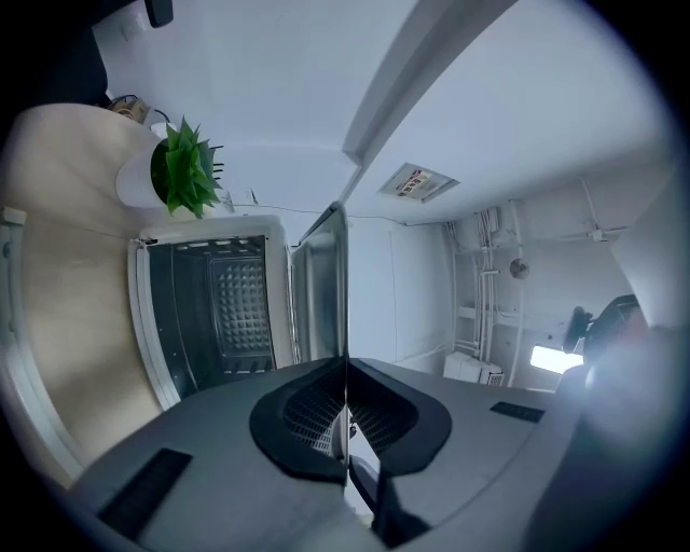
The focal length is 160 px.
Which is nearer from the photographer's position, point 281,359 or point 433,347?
point 281,359

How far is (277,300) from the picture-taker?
211mm

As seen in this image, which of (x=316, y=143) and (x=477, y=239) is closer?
(x=316, y=143)

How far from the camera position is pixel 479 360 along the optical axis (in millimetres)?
1577

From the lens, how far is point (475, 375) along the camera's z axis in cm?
140.9

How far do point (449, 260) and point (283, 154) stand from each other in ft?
7.683

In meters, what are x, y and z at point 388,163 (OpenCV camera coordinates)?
(0.269, -0.701, 0.895)

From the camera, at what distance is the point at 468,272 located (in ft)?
6.444

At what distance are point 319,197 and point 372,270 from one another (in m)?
0.941

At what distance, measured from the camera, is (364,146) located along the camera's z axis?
3.003 ft

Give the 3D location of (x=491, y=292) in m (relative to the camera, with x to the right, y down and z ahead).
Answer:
(1.738, 0.227, 1.562)

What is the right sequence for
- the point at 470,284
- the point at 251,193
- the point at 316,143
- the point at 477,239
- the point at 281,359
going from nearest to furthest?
1. the point at 281,359
2. the point at 316,143
3. the point at 251,193
4. the point at 477,239
5. the point at 470,284

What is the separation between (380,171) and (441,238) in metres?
1.607

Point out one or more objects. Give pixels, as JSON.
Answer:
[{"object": "tray", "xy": [323, 281]}]

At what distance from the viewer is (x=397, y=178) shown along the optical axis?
1.116 meters

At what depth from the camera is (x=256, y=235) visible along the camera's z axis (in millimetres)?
214

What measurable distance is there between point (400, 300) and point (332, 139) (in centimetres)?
173.2

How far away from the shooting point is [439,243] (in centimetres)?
209.4
